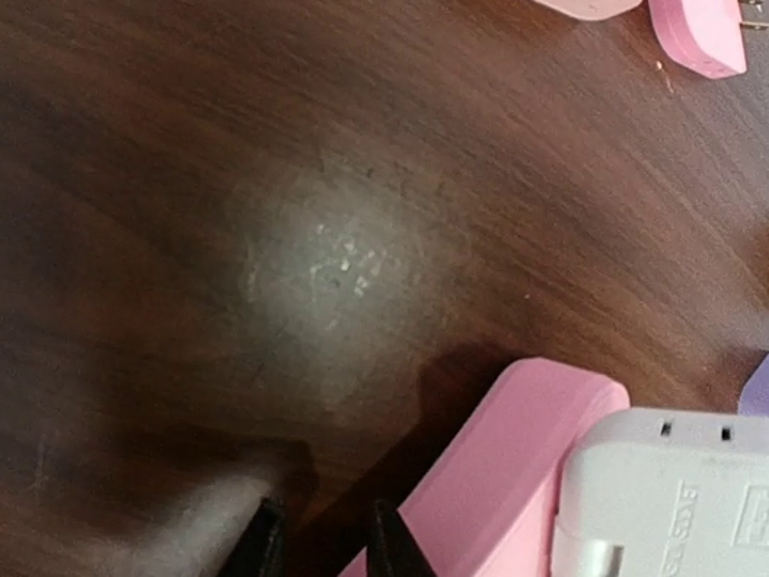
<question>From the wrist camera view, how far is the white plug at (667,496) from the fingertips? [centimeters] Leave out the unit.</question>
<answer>6.9</answer>
